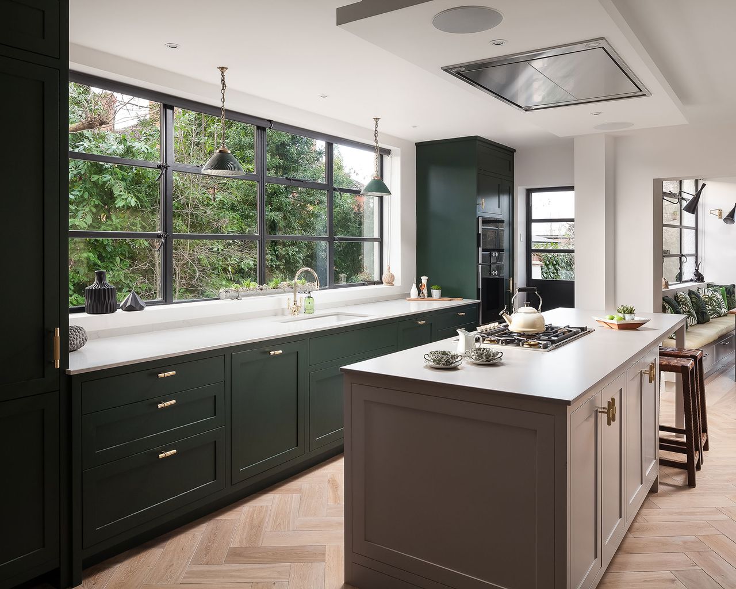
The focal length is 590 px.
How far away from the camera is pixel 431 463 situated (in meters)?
2.21

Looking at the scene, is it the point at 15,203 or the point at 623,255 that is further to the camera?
the point at 623,255

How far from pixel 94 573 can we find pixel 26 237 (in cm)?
147

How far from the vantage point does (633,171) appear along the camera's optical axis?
5.77m

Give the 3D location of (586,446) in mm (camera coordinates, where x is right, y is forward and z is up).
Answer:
(787, 2113, -549)

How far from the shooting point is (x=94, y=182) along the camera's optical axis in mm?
3500

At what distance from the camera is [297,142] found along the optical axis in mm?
4918

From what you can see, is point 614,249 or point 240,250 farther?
point 614,249

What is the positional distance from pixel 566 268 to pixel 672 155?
70.3 inches

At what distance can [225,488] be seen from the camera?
3145 millimetres

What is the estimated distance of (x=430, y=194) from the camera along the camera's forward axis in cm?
620

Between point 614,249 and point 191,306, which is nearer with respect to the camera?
point 191,306

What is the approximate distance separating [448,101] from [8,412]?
3.57 meters

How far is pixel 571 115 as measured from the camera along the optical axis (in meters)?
4.41

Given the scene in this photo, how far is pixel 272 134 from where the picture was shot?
15.3 ft

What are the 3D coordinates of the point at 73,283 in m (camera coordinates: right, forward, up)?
(-1.72, 3.43, 0.06)

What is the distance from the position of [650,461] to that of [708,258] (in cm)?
687

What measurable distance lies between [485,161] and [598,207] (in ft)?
4.01

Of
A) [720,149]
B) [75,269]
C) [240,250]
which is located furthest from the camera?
[720,149]

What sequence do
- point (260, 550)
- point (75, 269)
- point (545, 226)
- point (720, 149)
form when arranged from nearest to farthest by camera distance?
point (260, 550) < point (75, 269) < point (720, 149) < point (545, 226)

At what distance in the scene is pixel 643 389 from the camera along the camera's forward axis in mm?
2969

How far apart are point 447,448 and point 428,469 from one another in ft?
0.41

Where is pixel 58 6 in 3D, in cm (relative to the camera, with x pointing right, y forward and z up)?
(-122, 232, 114)
